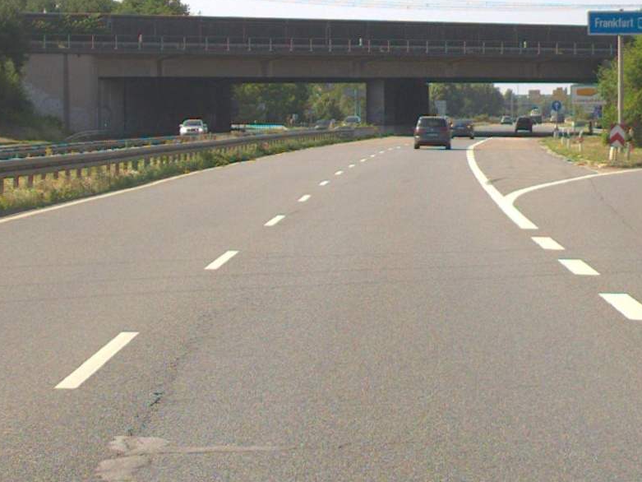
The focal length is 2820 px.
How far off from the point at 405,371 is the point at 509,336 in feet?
9.53

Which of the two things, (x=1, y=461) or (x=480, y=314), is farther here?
(x=480, y=314)

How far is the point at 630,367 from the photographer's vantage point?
17624mm

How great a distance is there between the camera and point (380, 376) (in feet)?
54.9

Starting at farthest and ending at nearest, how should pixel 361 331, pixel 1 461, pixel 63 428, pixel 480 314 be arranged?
pixel 480 314
pixel 361 331
pixel 63 428
pixel 1 461

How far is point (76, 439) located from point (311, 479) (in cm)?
178

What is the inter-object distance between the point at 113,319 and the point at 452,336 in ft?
8.93

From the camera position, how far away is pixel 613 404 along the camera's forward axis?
15.4 meters

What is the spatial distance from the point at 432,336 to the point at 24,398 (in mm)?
5121

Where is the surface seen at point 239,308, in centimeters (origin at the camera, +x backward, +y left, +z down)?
(-2213, 64, 52)

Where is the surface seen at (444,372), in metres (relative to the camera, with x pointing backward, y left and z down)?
(-17.09, -0.75, 0.79)

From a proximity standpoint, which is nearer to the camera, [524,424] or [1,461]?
[1,461]

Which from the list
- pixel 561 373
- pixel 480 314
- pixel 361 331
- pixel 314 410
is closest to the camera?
pixel 314 410

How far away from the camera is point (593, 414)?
14.8 meters

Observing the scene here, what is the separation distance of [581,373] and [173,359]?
8.48ft

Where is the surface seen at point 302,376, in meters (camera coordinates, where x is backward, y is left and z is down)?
(-16.64, 0.11, 0.79)

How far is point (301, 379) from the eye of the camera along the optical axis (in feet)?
54.1

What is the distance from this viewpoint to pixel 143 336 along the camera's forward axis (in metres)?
19.1

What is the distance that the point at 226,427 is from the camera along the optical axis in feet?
45.9

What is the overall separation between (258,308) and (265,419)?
7978 millimetres

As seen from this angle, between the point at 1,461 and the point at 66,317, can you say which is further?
the point at 66,317

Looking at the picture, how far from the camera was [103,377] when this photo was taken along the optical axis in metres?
16.4

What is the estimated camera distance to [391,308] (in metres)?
22.4
